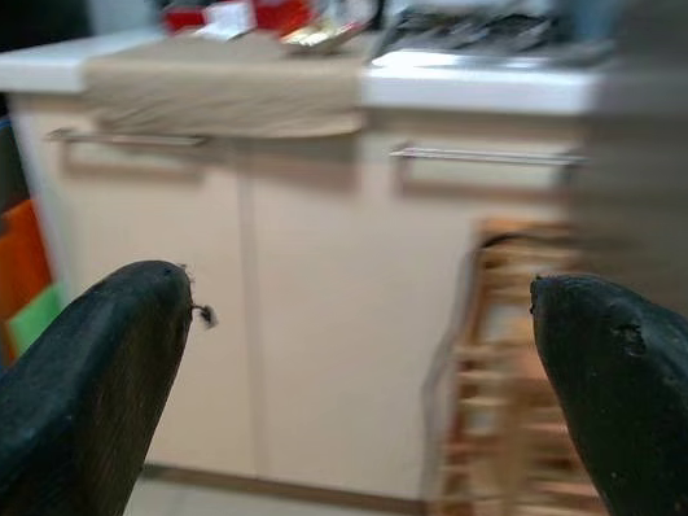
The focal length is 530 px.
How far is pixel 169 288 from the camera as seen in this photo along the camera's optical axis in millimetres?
90

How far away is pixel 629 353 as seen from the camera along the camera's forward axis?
7.4cm

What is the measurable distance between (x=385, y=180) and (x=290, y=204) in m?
0.124

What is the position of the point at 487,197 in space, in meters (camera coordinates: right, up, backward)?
(0.170, 0.072, -0.628)

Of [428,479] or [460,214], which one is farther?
[428,479]

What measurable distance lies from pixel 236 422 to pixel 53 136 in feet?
1.679

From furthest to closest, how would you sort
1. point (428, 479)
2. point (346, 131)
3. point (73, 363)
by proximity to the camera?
point (428, 479)
point (346, 131)
point (73, 363)

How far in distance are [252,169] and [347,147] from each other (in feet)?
0.409

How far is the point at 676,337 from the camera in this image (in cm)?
7.2

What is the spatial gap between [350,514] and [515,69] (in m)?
0.796

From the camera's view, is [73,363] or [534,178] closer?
[73,363]

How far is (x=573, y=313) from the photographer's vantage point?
8.9 centimetres

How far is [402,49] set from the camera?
630 mm

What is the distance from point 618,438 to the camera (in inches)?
3.06

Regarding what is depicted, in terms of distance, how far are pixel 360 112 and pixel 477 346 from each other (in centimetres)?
33.8

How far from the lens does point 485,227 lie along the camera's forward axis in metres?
0.615

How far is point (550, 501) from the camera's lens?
1.514ft

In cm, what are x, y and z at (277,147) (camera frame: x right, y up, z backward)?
(-8.1, 13.5, -63.3)

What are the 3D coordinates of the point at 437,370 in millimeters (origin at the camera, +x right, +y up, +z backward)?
(133, -159, -766)

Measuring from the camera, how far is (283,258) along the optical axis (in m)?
0.705

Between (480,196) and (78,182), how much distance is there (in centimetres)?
52.4

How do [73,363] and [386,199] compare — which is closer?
[73,363]

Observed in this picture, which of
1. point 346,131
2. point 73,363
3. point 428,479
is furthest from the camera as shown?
point 428,479
